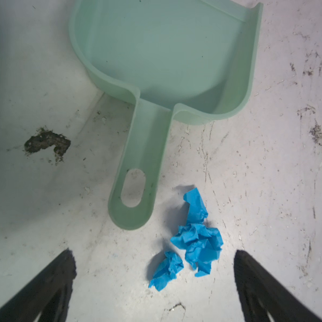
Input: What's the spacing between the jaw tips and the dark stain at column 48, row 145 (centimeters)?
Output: 11.2 centimeters
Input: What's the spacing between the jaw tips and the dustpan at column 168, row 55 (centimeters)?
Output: 15.1 centimeters
